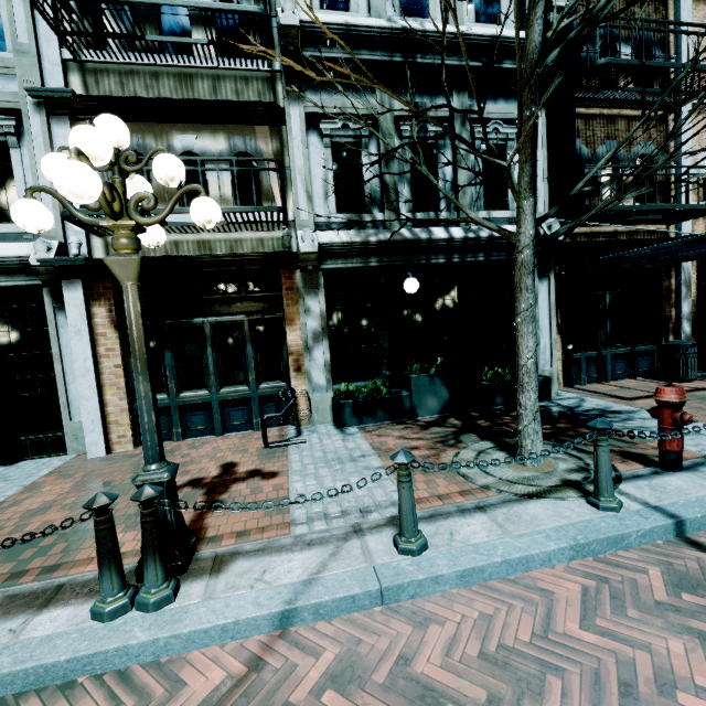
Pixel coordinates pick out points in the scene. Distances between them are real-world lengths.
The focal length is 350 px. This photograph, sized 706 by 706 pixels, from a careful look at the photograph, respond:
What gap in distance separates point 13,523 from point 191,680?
3490mm

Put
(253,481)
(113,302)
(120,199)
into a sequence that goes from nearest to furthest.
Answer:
1. (120,199)
2. (253,481)
3. (113,302)

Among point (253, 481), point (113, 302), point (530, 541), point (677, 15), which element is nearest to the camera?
point (530, 541)

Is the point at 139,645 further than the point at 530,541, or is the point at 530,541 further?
the point at 530,541

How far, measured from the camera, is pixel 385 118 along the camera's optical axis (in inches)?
272

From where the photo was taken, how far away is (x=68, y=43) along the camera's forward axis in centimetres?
581

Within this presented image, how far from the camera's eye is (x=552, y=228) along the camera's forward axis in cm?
719

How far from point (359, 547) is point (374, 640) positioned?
78 cm

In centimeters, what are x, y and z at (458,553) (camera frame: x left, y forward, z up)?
(-86, 289, -164)

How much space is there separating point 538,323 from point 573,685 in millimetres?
6845

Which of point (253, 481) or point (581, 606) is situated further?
point (253, 481)

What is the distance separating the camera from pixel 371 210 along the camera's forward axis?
281 inches

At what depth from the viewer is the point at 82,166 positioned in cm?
214

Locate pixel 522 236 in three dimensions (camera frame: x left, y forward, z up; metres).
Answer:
(-1.99, 4.16, 1.37)

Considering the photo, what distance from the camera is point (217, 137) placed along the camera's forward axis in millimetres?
6703

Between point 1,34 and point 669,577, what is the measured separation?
11749 mm

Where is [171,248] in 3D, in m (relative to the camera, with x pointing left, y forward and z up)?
(3.43, 6.68, 1.97)

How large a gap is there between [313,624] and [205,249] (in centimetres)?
635

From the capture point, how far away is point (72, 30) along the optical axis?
5574 millimetres

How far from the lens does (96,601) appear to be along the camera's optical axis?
8.39 feet

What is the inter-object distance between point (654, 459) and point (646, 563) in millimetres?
2127

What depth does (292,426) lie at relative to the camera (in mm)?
7070

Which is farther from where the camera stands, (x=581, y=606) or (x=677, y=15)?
(x=677, y=15)
